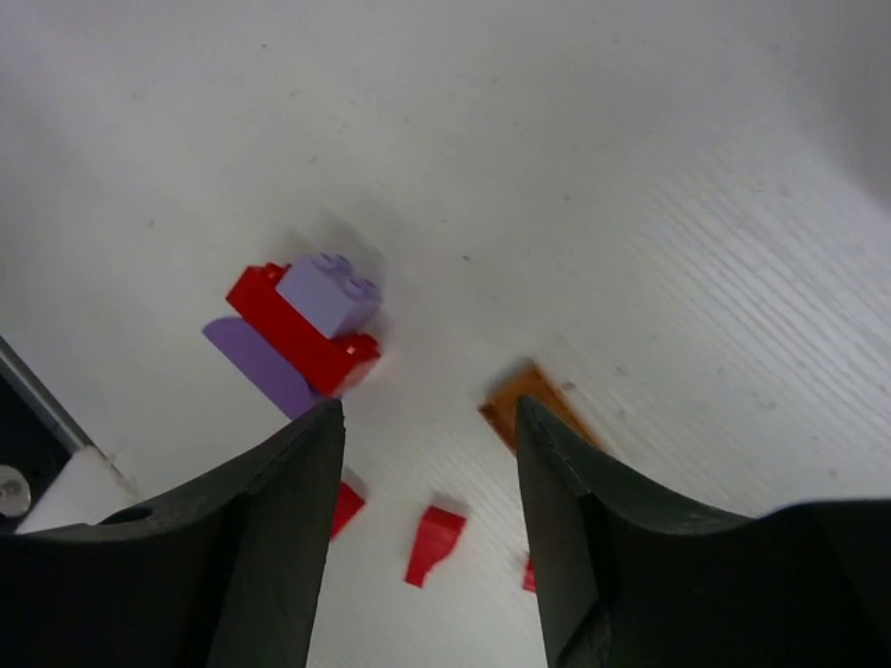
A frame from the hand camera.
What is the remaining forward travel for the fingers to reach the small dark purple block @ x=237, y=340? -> 7.0cm
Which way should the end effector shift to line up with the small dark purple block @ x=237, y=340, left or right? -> left
